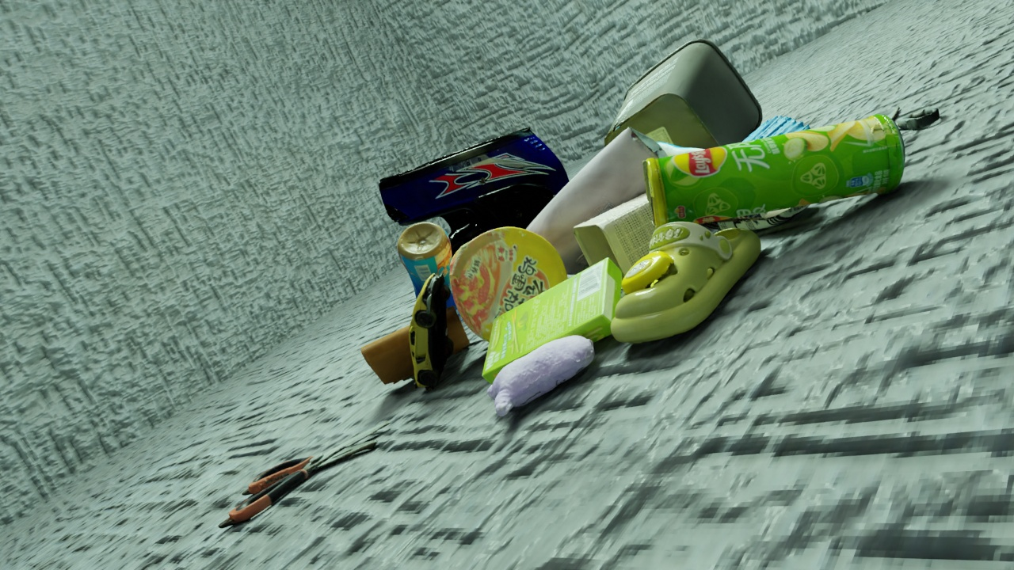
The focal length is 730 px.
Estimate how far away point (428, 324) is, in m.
0.852
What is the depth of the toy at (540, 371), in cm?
65.2
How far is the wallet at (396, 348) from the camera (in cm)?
96.0
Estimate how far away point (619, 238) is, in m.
0.781
